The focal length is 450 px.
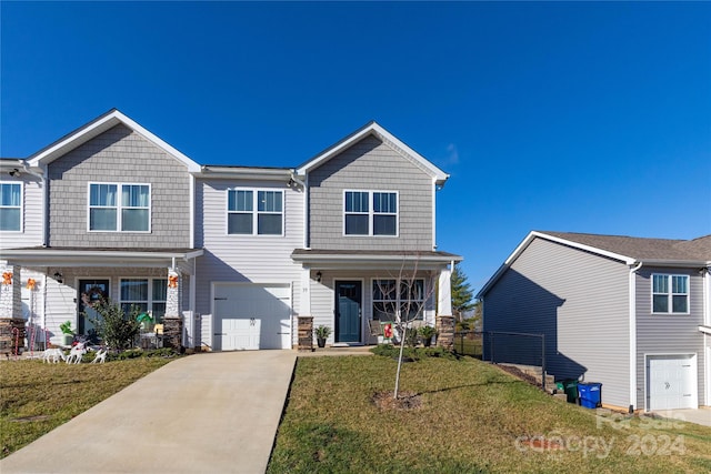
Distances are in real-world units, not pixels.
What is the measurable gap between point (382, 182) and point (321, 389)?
24.9ft

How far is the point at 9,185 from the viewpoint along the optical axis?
1332 centimetres

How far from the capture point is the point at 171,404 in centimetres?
786

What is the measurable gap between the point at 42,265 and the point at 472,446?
11669 millimetres

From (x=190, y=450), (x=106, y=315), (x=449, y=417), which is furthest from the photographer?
(x=106, y=315)

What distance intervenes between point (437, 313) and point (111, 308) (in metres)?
9.05

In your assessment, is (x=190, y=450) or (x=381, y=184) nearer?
(x=190, y=450)

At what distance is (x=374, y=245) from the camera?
563 inches

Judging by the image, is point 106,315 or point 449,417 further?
point 106,315

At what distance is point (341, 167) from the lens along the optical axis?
47.5 ft

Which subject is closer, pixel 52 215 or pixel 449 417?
pixel 449 417

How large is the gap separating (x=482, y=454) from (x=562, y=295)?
11.8m

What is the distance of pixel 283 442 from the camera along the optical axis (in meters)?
6.47

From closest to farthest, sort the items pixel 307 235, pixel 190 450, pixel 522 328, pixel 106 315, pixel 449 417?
pixel 190 450
pixel 449 417
pixel 106 315
pixel 307 235
pixel 522 328

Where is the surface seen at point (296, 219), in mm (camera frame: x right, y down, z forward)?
(-1880, -562, 14336)

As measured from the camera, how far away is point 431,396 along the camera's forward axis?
8.86 m

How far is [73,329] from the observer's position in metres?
13.2

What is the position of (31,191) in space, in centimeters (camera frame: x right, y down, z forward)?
(-955, -134, 1337)

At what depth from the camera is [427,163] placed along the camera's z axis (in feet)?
47.8

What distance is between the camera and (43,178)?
13.2m

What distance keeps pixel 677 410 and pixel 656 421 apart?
355cm

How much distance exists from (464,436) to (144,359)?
26.1ft

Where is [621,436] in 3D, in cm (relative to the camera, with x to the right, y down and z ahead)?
(465, 350, 793)
